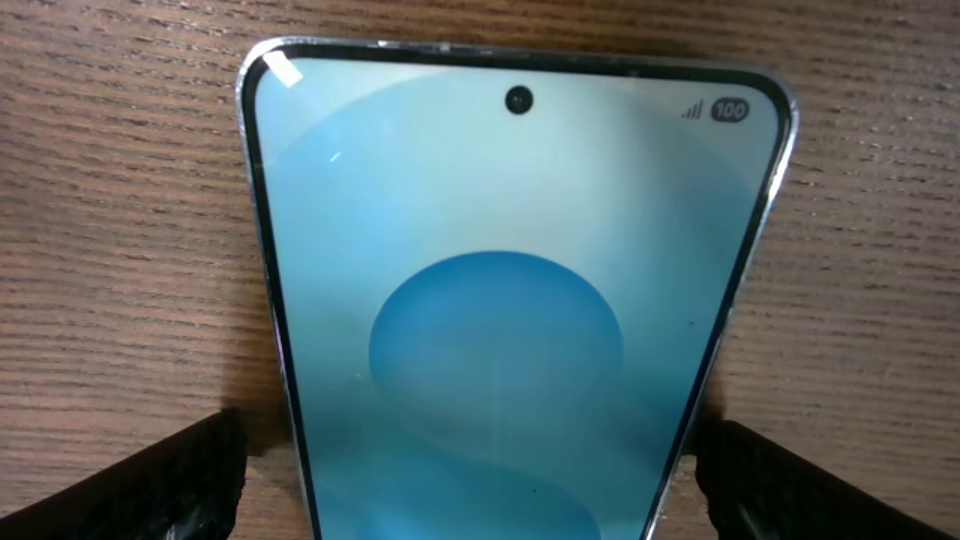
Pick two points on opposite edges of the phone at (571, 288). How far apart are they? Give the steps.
Physical size ≈ 7.3 cm
Edge pixels: (269, 288), (735, 288)
Size in pixels = 735 − 269 = 466 px
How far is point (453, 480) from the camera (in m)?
0.092
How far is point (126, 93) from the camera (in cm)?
6.8
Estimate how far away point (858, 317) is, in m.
0.085
